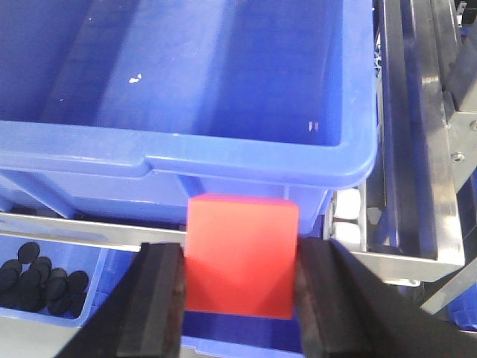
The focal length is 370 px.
Q1. What's the red block near (242, 239)'s width? In centimetres, please. No need to be exact.
A1. 3 cm

Q2. Estimate depth: the red block near (242, 239). In centimetres, please. No need to be exact.
A2. 11 cm

